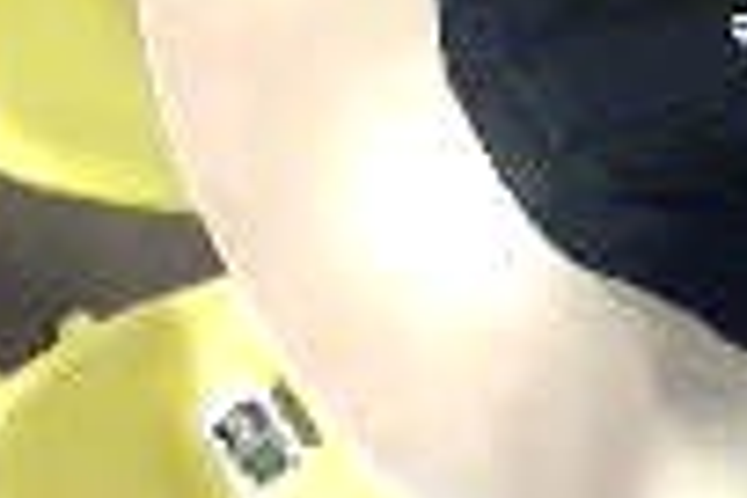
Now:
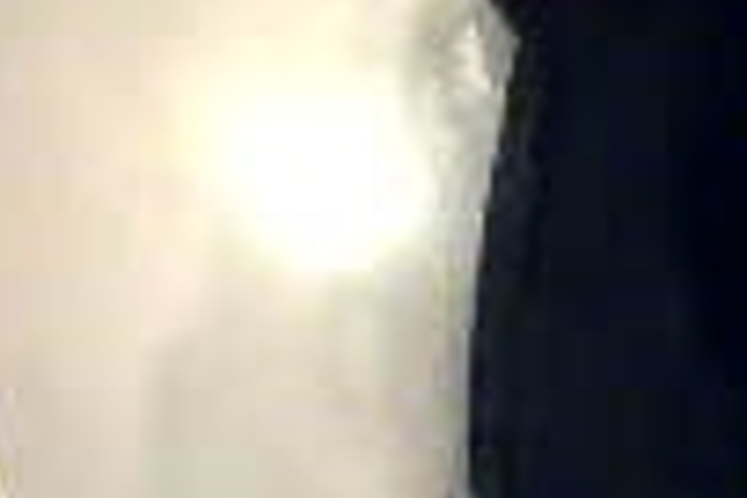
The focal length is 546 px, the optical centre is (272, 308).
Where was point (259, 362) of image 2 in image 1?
[420, 175]
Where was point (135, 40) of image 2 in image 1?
[318, 44]
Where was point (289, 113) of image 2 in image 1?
[403, 53]
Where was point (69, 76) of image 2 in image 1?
[285, 73]
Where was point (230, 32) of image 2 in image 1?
[366, 27]
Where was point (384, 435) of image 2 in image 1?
[489, 187]
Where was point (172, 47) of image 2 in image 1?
[339, 42]
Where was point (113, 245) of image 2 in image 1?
[330, 147]
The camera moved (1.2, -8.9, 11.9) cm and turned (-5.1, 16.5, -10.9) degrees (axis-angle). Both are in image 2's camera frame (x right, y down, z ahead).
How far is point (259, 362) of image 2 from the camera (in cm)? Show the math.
In image 1: (420, 175)
Lens distortion: small
Without the rotation = (420, 175) rotated by (5.1, -16.5, 10.9) degrees = (288, 144)
Shift in y = 144 − 362 = -218 px
Pixels from centre = 144 − 308 = -164 px
Depth = (focal length × move down − pixels from centre × move ahead) / shift = (546 × (-8.9) − (-164) × 11.9) / (-218) = (-4859.4 − (-1951.6)) / (-218) = -2907.8 / (-218) = 13.3 cm
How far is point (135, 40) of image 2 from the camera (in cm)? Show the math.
In image 1: (318, 44)
Lens distortion: too large to triangulate
Estimated depth ≈ 13.0 cm
